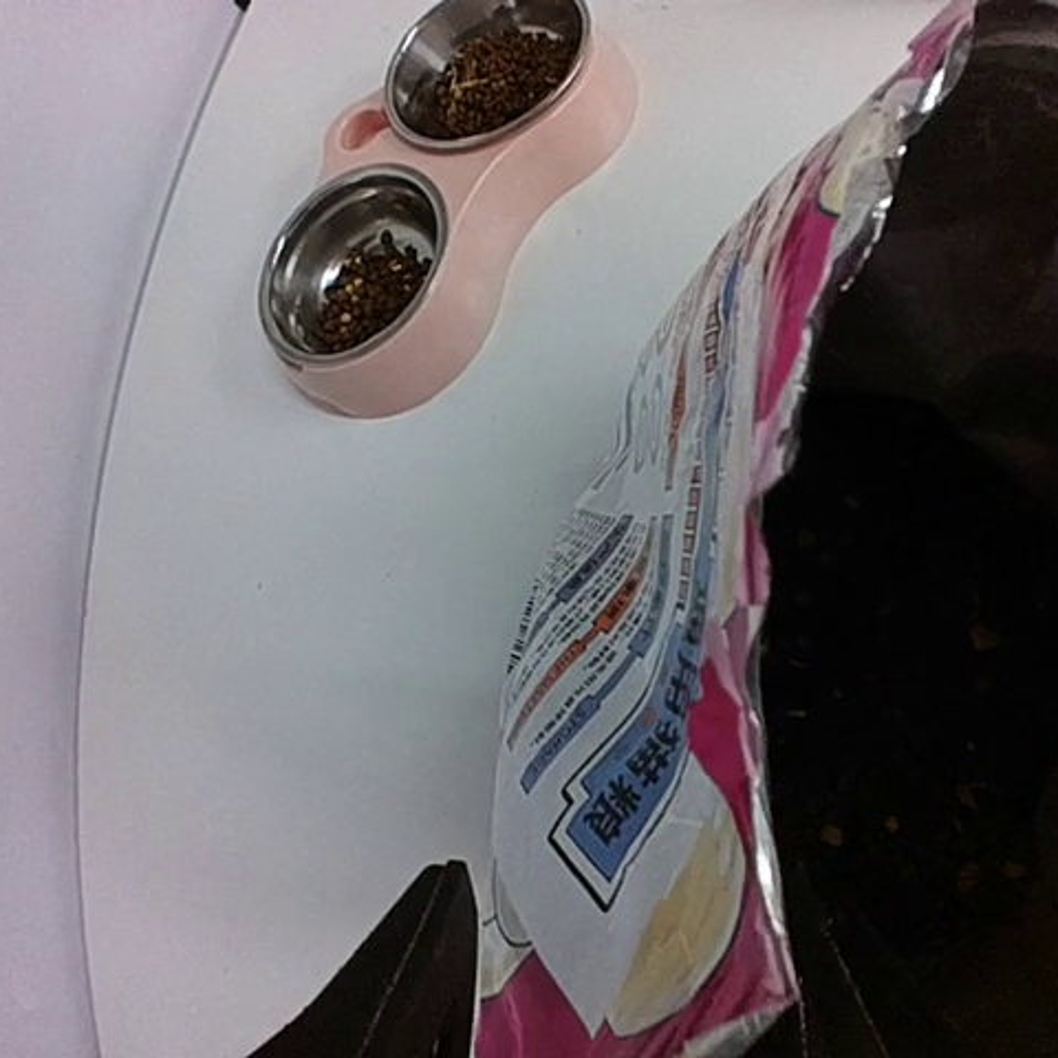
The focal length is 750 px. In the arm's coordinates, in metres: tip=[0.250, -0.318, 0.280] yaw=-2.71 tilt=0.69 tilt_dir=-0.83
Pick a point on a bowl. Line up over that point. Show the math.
Bowl: at (371, 199)
Going straight down, the gripper lands at: (760, 737)
Gap right in the image ~ -0.219 m
Gap up in the image ~ 0.312 m
Image right, in the arm's axes = (cos(yaw), sin(yaw)) = (cos(-2.71), sin(-2.71)) = (-0.908, -0.418)
Image up, in the arm's axes = (-sin(yaw), cos(yaw)) = (0.418, -0.908)
Move = gap right * image right + gap up * image up = -0.219 * (-0.908, -0.418) + 0.312 * (0.418, -0.908) = (0.329, -0.192) m
Goal = tip + move = (0.250, -0.318) + (0.329, -0.192) = (0.579, -0.510) m
Length of the move = sqrt(0.329**2 + (-0.192)**2) = 0.381 m
Lined up before moving (within 0.02 m)? 0.381 >= 0.02, so no
